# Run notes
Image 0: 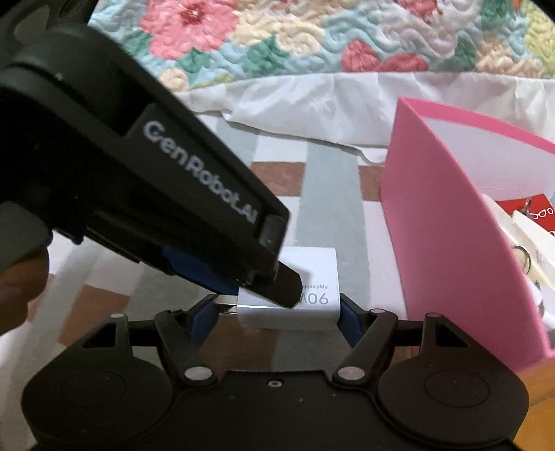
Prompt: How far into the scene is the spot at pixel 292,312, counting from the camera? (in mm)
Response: 118

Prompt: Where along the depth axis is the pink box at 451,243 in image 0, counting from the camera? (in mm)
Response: 107

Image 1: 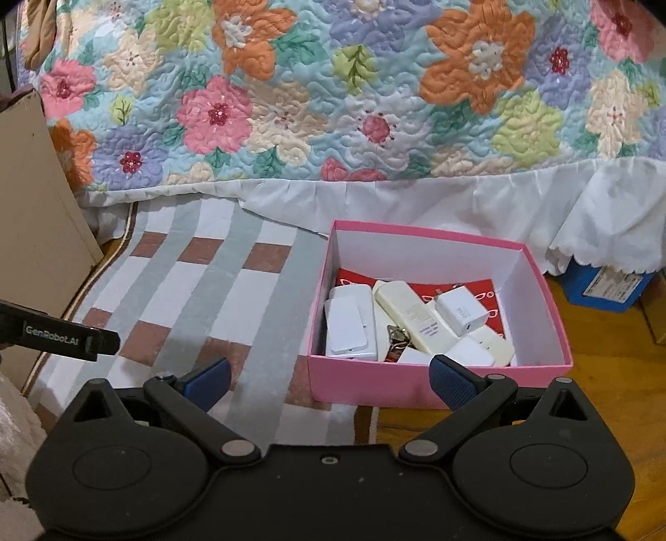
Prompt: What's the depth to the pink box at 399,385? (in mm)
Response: 292

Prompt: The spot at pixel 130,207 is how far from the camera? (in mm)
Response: 564

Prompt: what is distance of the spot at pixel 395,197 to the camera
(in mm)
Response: 468

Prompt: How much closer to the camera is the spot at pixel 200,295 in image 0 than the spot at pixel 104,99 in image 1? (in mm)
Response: 191

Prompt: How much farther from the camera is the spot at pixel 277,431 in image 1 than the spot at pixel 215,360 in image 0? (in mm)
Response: 163

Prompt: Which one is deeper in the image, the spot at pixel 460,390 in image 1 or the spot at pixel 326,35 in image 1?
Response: spot at pixel 326,35 in image 1

